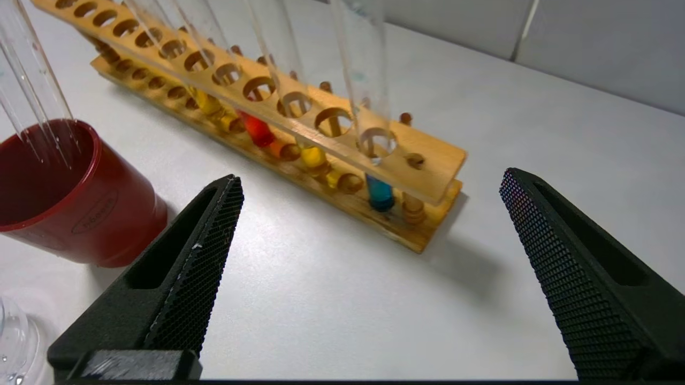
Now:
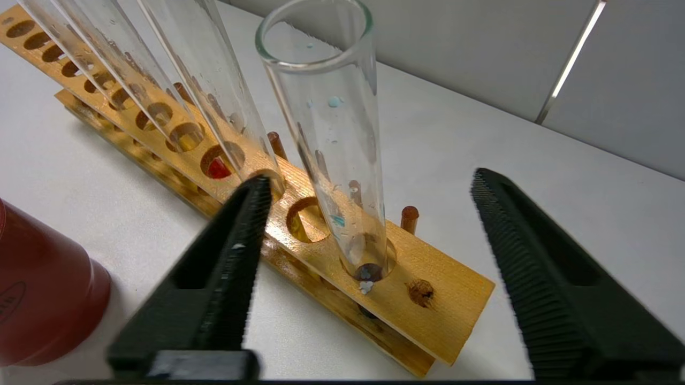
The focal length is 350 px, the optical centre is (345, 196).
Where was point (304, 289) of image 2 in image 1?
[325, 195]
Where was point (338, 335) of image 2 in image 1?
[354, 229]
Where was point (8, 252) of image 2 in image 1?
[106, 164]
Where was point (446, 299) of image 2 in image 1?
[434, 163]
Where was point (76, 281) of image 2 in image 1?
[146, 197]
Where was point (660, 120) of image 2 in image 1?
[606, 47]
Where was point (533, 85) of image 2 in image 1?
[506, 27]
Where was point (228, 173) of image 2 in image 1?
[264, 98]
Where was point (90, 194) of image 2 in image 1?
[136, 142]
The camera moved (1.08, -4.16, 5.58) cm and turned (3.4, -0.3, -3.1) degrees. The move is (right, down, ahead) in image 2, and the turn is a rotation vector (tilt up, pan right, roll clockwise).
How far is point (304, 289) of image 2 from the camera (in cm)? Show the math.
Same point in image 1: (325, 195)
Lens distortion: small
Corrected for the turn = (325, 195) rotated by (-3.4, 0.3, 3.1) degrees = (326, 215)
Parallax in y = 215 − 289 = -74 px
Pixels from centre = 215 − 196 = 19 px
Depth = (focal length × move down − pixels from centre × move ahead) / parallax = (350 × (-4.16) − 19 × 5.58) / (-74) = (-1456 − 106.02) / (-74) = -1562.02 / (-74) = 21.1 cm
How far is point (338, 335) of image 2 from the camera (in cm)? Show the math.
Same point in image 1: (354, 229)
Lens distortion: small
Corrected for the turn = (354, 229) rotated by (-3.4, 0.3, 3.1) degrees = (354, 251)
Parallax in y = 251 − 335 = -84 px
Pixels from centre = 251 − 196 = 55 px
Depth = (focal length × move down − pixels from centre × move ahead) / parallax = (350 × (-4.16) − 55 × 5.58) / (-84) = (-1456 − 306.9) / (-84) = -1762.9 / (-84) = 21.0 cm
